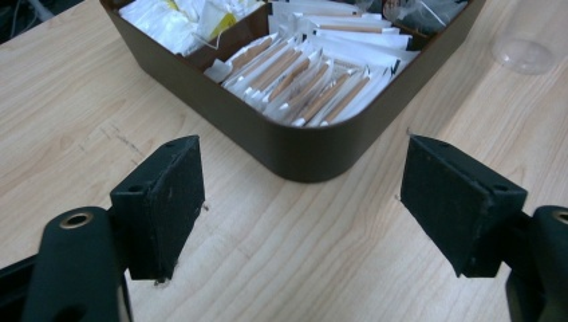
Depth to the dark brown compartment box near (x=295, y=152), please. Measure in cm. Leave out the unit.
17.1
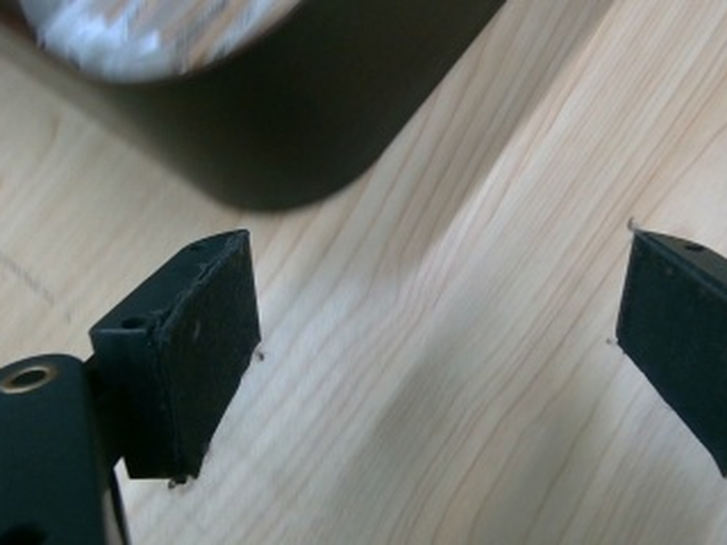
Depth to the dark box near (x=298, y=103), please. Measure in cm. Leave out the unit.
12.5
